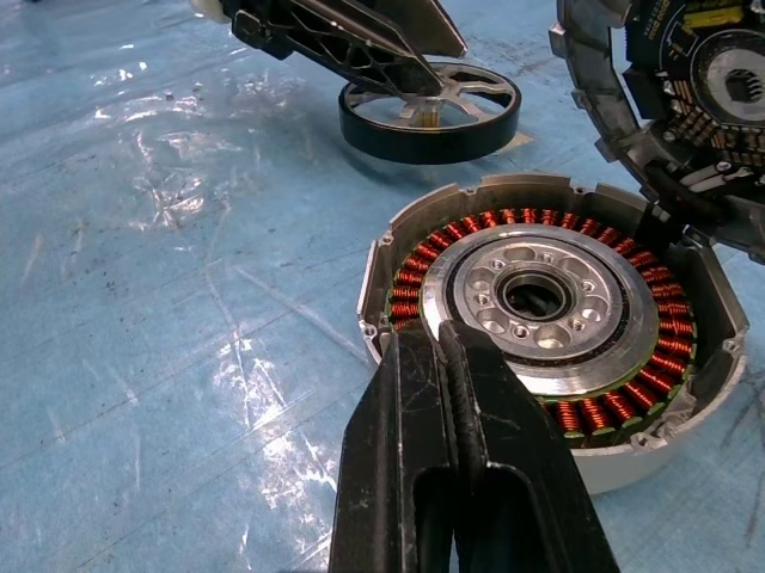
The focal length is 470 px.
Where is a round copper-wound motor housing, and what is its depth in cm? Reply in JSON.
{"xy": [610, 466], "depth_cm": 9.7}
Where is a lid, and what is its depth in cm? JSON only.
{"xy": [681, 116], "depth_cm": 10.9}
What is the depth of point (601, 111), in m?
0.12
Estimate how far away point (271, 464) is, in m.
0.13
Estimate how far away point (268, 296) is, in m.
0.17
